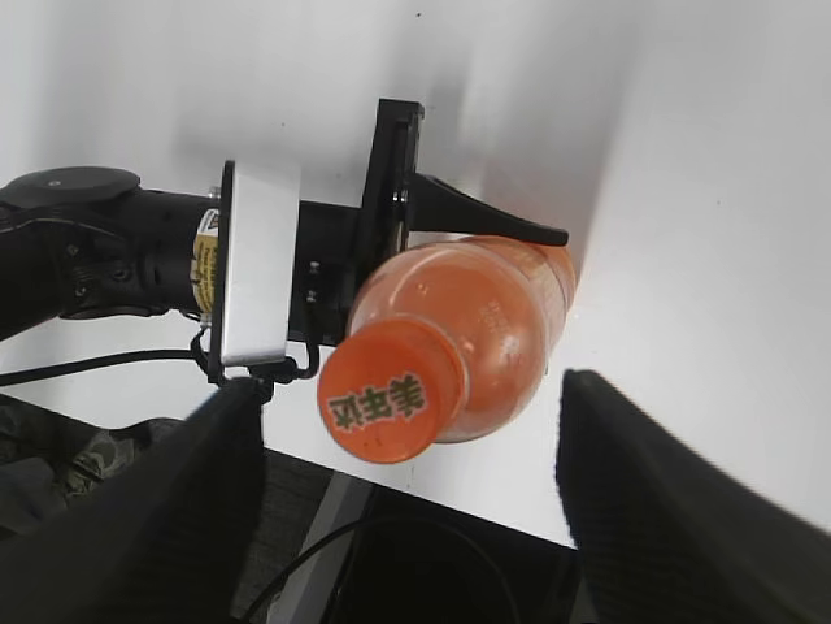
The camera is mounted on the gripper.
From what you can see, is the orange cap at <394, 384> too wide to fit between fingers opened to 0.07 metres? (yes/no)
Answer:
No
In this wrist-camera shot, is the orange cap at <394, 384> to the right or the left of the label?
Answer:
Right
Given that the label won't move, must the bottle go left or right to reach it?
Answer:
Left
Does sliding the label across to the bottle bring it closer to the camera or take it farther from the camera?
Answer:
Closer
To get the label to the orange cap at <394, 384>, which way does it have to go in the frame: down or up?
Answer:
Down
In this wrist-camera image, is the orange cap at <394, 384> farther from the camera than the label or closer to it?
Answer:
Closer
